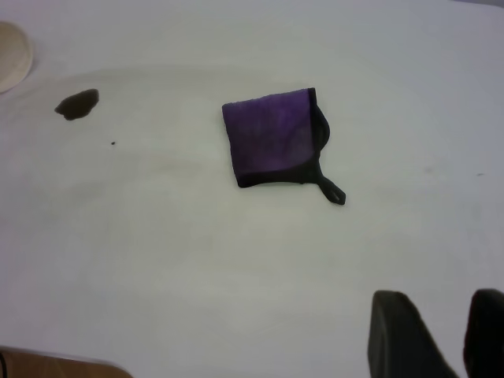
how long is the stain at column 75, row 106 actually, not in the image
51 mm

